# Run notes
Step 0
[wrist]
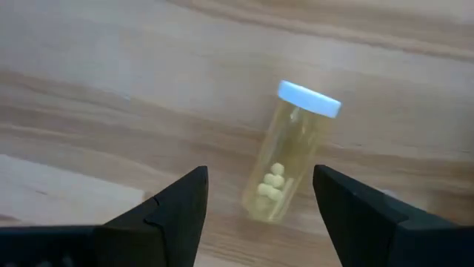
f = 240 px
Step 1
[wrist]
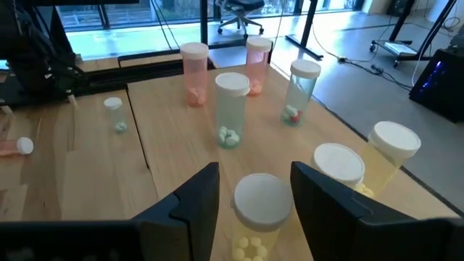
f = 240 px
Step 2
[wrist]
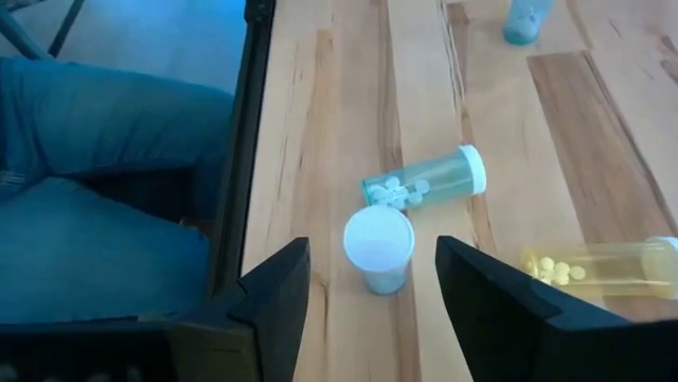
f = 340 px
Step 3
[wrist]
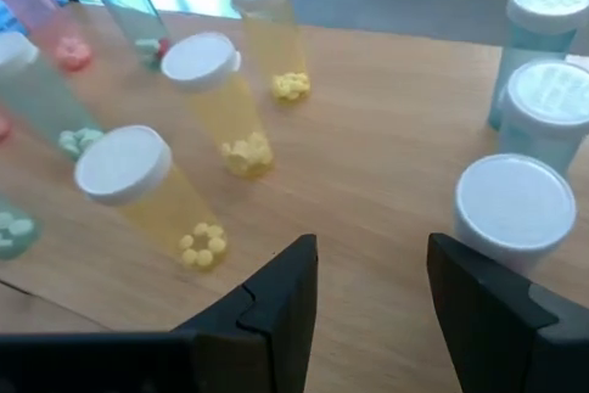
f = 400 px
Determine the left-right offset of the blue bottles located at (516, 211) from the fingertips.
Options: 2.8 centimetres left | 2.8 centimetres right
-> 2.8 centimetres right
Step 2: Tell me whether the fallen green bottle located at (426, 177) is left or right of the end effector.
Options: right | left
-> right
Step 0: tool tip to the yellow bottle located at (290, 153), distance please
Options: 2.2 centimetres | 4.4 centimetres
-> 2.2 centimetres
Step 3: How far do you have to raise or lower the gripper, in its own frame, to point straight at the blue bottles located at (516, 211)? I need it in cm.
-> 1.9 centimetres up
